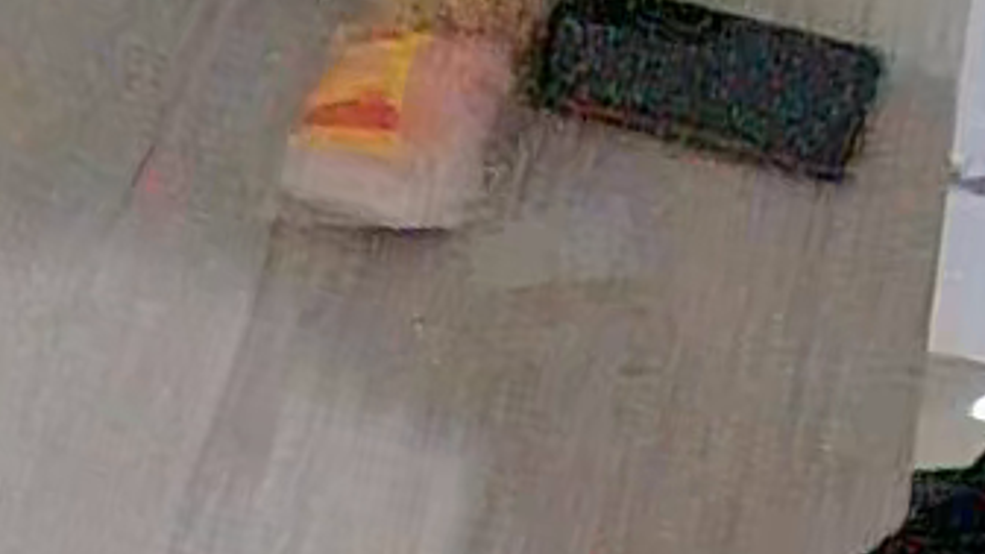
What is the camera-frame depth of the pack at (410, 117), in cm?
74.8
